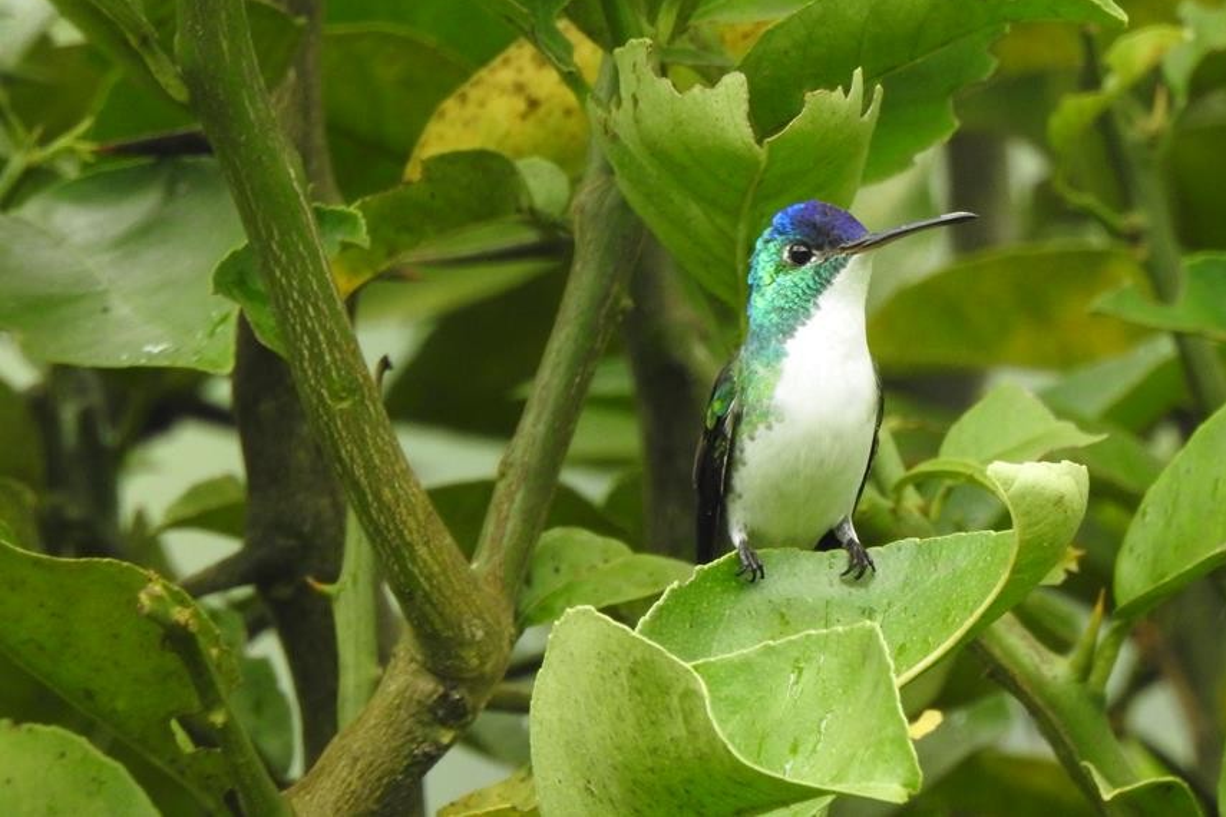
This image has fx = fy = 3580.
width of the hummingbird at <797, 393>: 1.0in.
